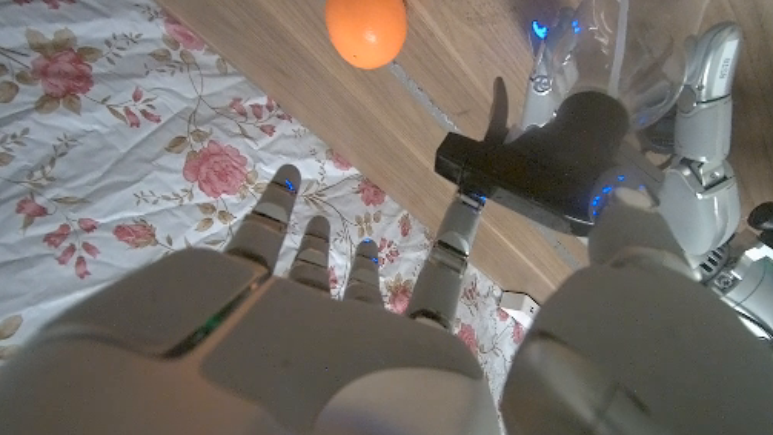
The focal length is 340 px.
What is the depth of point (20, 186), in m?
0.387
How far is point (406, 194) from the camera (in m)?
0.655
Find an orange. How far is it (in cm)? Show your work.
Position in the image: (366, 17)
Edge pixels: (326, 18), (404, 18)
Apparent size = 404 - 326 = 78 px
True size: about 6.7 cm
Distance from the camera = focal length * true size / apparent size = 340 * 6.7 / 78 = 29.2 cm
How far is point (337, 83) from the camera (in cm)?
46.2
